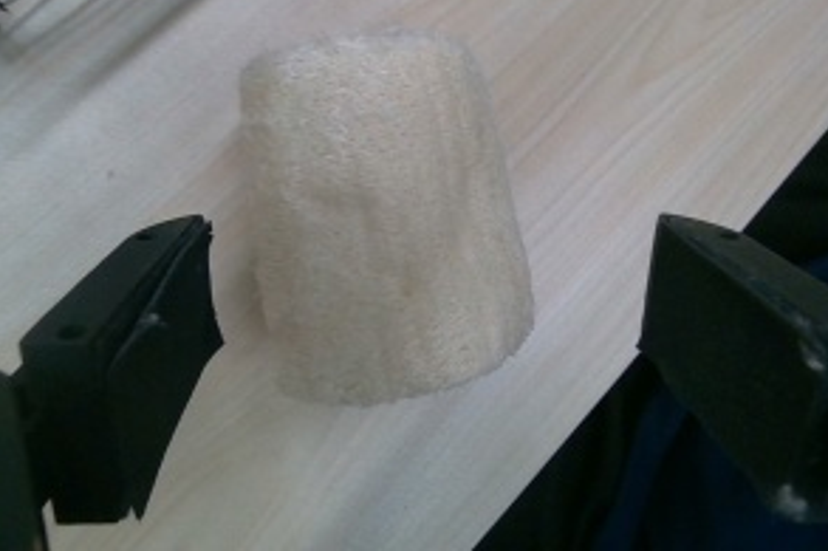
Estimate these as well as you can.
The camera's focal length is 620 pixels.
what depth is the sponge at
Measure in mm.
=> roughly 126 mm
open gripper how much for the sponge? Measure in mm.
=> roughly 62 mm
